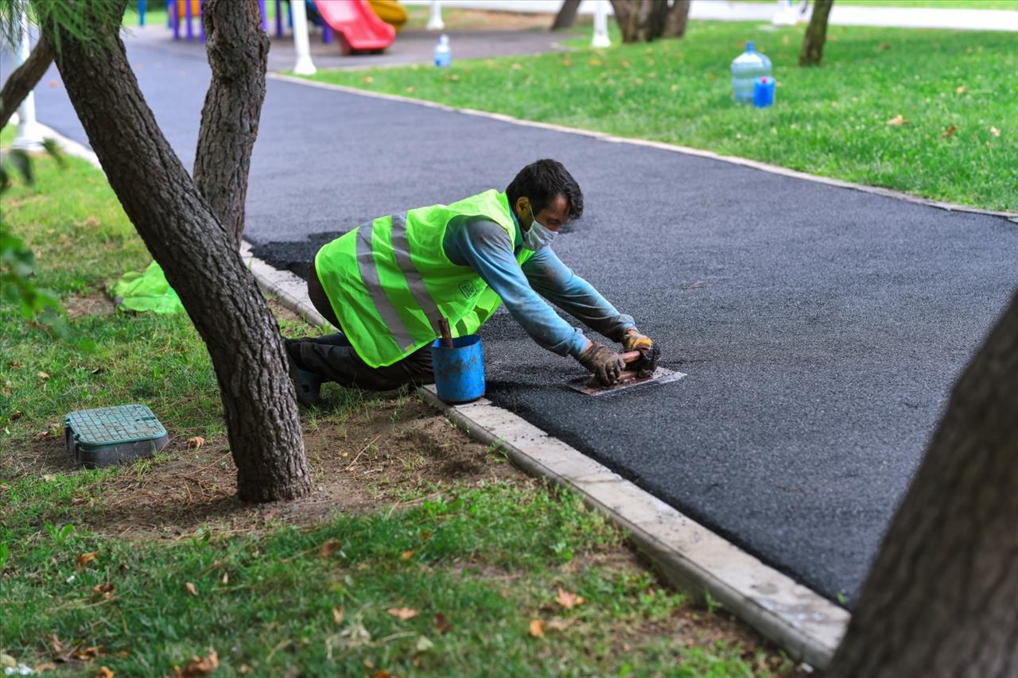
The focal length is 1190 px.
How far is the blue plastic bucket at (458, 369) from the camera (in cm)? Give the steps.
Edges: (458, 337), (458, 404)
Actual span ≈ 26.5 cm
Apparent span = 404 - 337 = 67 px
Depth = focal length * actual span / apparent span = 1190 * 26.5 / 67 = 470.7 cm
